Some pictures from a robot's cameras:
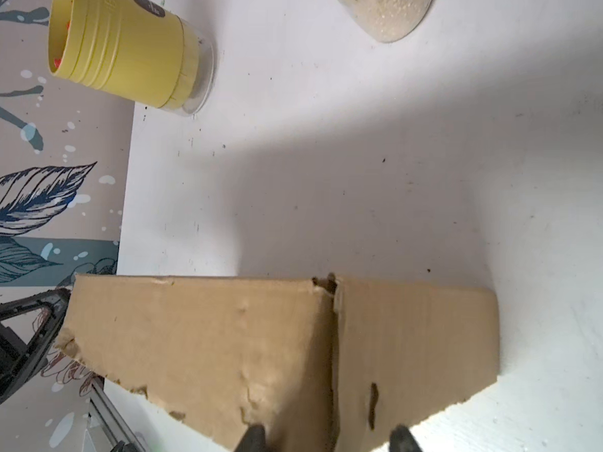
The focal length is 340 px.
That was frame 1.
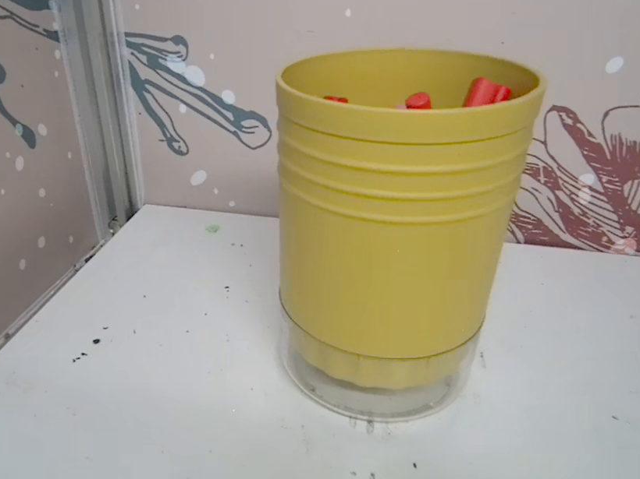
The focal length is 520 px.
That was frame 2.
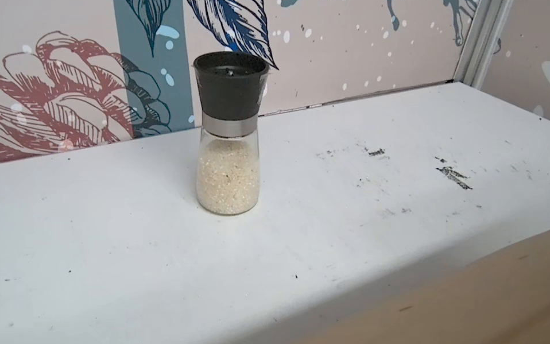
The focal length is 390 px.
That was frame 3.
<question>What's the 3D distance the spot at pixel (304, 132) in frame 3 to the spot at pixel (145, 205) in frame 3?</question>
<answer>Around 246 millimetres, point to point.</answer>
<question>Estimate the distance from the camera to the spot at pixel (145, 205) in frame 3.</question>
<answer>Roughly 371 millimetres.</answer>
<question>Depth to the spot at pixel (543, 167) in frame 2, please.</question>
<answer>About 480 millimetres.</answer>
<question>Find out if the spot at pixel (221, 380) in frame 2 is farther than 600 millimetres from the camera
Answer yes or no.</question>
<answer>No</answer>
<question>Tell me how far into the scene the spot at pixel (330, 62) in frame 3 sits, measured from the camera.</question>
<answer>About 651 millimetres from the camera.</answer>
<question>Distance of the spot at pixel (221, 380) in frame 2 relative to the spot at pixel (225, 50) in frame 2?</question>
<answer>Roughly 292 millimetres in a straight line.</answer>
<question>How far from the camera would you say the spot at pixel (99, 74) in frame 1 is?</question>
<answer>Looks like 408 millimetres.</answer>
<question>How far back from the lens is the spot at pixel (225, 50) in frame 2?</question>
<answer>Looks like 474 millimetres.</answer>
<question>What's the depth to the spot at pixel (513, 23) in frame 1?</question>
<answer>That's 215 millimetres.</answer>
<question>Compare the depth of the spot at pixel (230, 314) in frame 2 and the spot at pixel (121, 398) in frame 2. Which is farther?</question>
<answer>The spot at pixel (230, 314) in frame 2 sits farther back.</answer>
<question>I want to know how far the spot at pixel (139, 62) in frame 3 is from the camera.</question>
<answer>Roughly 491 millimetres.</answer>
